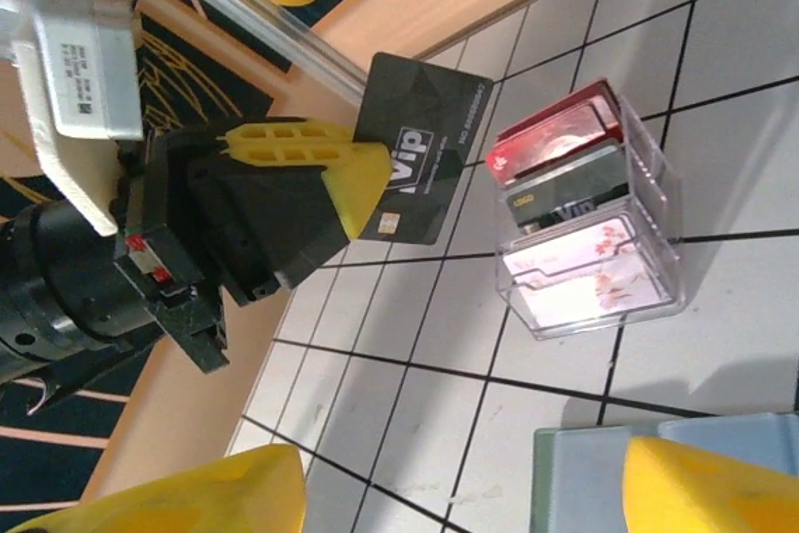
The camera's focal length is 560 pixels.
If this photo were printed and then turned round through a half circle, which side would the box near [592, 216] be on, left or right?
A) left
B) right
A
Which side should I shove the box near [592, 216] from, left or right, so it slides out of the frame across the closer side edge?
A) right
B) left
B
